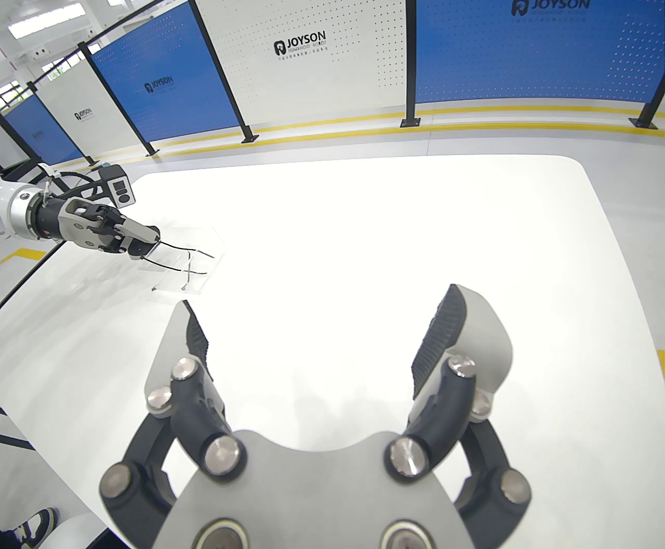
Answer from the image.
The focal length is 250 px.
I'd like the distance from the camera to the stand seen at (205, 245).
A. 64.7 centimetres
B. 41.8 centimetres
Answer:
B
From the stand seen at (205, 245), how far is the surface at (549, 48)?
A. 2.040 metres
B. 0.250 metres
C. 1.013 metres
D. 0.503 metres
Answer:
A
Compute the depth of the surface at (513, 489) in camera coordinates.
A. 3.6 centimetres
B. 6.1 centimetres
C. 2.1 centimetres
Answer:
B
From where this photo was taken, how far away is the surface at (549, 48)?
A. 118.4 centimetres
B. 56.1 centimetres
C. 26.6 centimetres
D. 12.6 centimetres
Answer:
A
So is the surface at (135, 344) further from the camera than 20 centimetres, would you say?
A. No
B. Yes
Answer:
B
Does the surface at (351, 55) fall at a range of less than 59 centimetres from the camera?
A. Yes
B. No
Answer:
B
